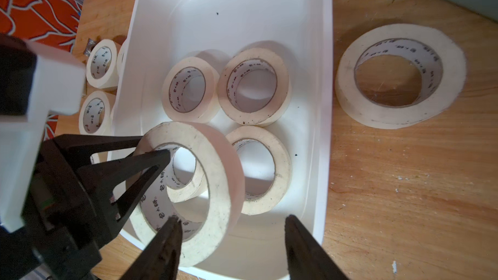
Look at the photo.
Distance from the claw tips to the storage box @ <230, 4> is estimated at 38.7 cm.
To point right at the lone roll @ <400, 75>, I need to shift 22.3 cm right and 3.1 cm up.
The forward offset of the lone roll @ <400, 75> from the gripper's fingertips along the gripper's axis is 18.3 cm.
